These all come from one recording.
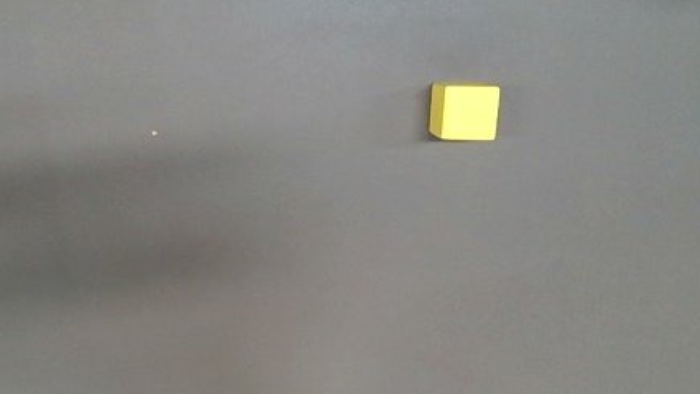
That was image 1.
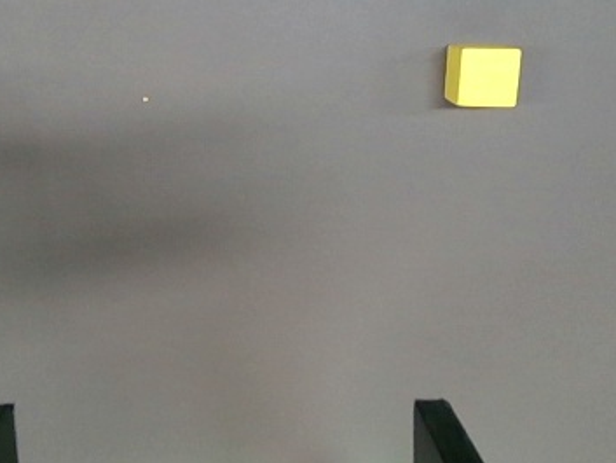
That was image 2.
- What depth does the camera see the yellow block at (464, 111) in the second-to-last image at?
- The yellow block at (464, 111) in the second-to-last image lies at roughly 560 mm from the camera.
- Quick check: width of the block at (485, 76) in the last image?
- The block at (485, 76) in the last image has a width of 64 mm.
